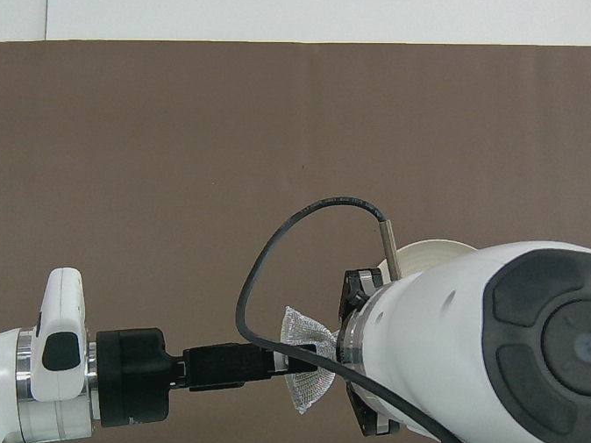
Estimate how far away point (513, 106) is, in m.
0.888
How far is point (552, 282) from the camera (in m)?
0.204
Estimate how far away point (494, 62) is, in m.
0.892
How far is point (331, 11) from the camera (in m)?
0.912
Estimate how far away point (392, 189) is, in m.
0.878
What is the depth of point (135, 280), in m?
0.861
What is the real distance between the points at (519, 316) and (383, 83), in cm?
76.3
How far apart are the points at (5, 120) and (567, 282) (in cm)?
89.3
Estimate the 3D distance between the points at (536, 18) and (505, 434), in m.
0.892
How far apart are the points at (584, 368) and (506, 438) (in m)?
0.035
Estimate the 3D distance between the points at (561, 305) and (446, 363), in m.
0.043
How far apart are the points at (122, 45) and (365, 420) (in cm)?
70.8
